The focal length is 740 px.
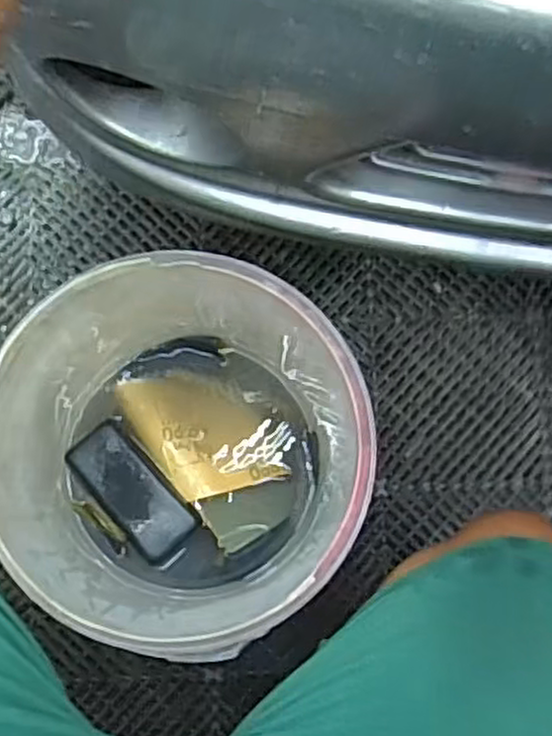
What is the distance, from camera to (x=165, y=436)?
2.481ft

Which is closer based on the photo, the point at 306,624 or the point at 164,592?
the point at 164,592

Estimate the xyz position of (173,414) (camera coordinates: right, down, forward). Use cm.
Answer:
(-10.8, 4.9, 77.7)

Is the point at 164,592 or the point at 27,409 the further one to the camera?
the point at 164,592

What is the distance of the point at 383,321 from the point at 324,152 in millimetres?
438

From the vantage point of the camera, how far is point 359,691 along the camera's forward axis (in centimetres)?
51.4

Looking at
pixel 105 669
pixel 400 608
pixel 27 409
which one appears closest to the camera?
pixel 400 608

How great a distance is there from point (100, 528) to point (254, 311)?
0.886ft

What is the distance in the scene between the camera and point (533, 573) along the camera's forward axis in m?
0.538

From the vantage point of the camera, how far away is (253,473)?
75.8 centimetres

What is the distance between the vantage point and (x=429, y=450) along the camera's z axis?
877 millimetres

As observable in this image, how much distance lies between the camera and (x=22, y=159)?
0.922 metres

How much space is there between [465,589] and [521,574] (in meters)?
0.044

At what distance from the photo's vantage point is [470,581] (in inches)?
21.07

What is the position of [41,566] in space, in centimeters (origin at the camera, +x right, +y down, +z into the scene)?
(-18.0, 15.2, 55.6)

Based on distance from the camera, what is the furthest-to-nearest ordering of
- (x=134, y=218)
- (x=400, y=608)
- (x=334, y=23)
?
(x=134, y=218) → (x=400, y=608) → (x=334, y=23)

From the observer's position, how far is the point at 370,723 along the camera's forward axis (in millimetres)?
495

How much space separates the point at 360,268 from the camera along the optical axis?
0.911 m

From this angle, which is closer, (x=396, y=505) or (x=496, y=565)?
(x=496, y=565)

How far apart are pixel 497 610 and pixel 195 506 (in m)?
0.326

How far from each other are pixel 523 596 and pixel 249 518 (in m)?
0.299

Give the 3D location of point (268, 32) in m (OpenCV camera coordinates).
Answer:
(-0.003, -0.142, 0.326)

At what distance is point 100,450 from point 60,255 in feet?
0.920
